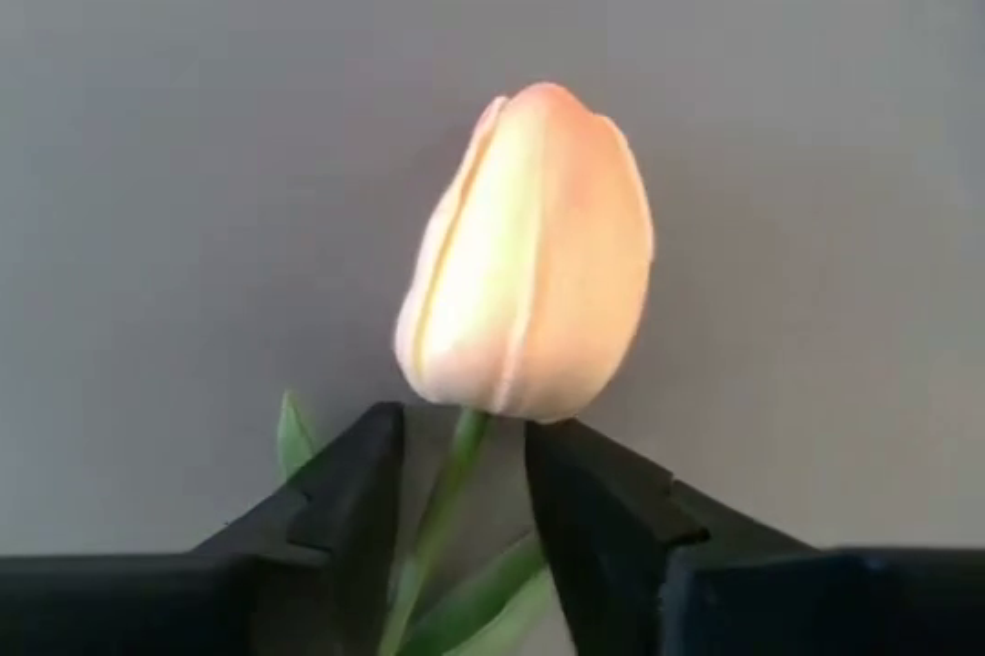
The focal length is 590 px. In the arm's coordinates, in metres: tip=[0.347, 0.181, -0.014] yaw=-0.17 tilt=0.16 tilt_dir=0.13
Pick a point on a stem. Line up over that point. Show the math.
Stem: at (416, 563)
Going straight down, the gripper lands at: (472, 429)
Gap right in the image ≈ -0.012 m
Gap up in the image ≈ -0.019 m
Image right, in the arm's axes = (cos(yaw), sin(yaw)) = (cos(-0.17), sin(-0.17)) = (0.986, -0.169)
Image up, in the arm's axes = (-sin(yaw), cos(yaw)) = (0.169, 0.986)
Move = gap right · image right + gap up · image up = -0.012 · (0.986, -0.169) + (-0.019) · (0.169, 0.986) = (-0.015, -0.017) m
Target = tip + move = (0.347, 0.181) + (-0.015, -0.017) = (0.332, 0.164) m
Distance to move = √((-0.015)² + (-0.017)²) = 0.023 m
Already lined up (within 0.02 m)? 0.023 ≥ 0.02, so no
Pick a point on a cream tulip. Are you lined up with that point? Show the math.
Cream tulip: at (526, 294)
Going straight down, the gripper lands at: (472, 429)
Gap right in the image ≈ 0.000 m
Gap up in the image ≈ 0.032 m
Image right, in the arm's axes = (cos(yaw), sin(yaw)) = (cos(-0.17), sin(-0.17)) = (0.986, -0.169)
Image up, in the arm's axes = (-sin(yaw), cos(yaw)) = (0.169, 0.986)
Move = gap right · image right + gap up · image up = 0.000 · (0.986, -0.169) + 0.032 · (0.169, 0.986) = (0.005, 0.032) m
Target = tip + move = (0.347, 0.181) + (0.005, 0.032) = (0.352, 0.213) m
Distance to move = √(0.005² + 0.032²) = 0.032 m
Lined up (within 0.02 m)? 0.032 ≥ 0.02, so no
